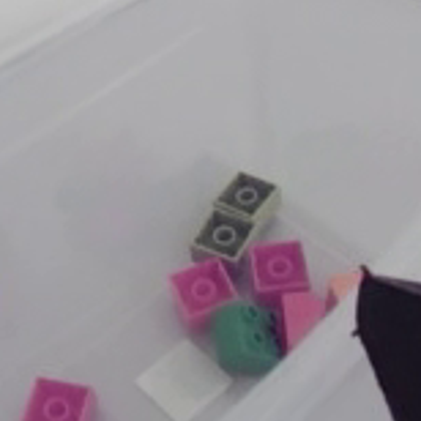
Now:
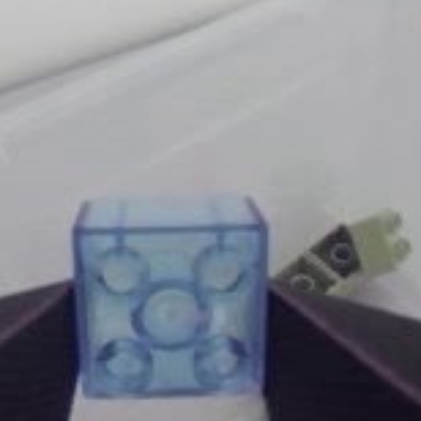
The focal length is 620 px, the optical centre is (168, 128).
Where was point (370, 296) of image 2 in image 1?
[273, 233]
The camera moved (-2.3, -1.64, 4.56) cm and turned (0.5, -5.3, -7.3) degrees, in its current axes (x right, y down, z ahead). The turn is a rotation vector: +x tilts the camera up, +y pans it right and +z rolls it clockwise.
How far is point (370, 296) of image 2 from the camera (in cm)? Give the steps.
In image 1: (273, 233)
Lens distortion: too large to triangulate
Depth ≈ 33.7 cm
